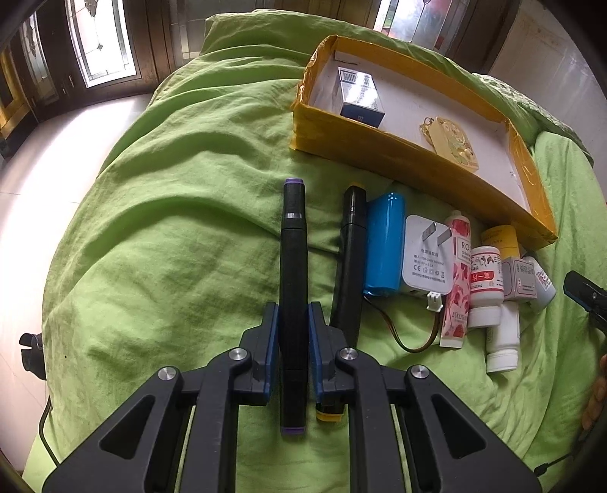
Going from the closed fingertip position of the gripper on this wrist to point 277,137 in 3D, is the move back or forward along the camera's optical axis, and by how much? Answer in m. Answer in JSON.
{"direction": "forward", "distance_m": 0.036}

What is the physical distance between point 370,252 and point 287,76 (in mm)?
213

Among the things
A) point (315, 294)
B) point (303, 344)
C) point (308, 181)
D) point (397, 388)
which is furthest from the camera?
point (308, 181)

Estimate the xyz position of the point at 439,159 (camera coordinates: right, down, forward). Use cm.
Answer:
(10.0, -6.2, 12.8)

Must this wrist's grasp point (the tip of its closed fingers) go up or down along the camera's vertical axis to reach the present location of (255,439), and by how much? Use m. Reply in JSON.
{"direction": "down", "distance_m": 0.060}

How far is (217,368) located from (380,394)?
5.3cm

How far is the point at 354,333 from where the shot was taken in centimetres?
11.0

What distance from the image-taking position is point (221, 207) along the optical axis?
0.410 feet

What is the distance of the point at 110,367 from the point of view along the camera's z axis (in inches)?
2.88

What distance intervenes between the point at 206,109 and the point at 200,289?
14.7cm

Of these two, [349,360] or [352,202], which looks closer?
[349,360]

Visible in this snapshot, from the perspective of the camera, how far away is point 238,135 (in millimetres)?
148

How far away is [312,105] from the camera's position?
0.585 ft

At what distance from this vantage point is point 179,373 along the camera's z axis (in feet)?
0.214

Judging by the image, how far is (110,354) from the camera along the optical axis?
0.075 m

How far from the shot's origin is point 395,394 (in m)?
0.062

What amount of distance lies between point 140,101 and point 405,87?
1352mm

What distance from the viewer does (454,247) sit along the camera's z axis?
132mm

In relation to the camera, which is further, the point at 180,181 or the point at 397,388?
the point at 180,181

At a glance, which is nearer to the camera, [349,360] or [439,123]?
[349,360]

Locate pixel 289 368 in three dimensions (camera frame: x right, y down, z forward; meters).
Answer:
(-0.001, 0.054, 0.096)

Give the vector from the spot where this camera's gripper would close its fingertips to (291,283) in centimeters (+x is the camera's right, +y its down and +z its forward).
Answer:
(0.0, -1.9, -1.9)

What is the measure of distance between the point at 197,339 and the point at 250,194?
85mm

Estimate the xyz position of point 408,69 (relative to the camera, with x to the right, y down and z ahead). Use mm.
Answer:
(164, -256, 228)

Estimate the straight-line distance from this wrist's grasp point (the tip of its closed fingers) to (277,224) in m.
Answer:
0.050

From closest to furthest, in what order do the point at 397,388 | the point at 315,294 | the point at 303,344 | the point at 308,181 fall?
the point at 397,388 → the point at 303,344 → the point at 315,294 → the point at 308,181

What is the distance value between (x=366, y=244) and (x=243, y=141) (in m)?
0.107
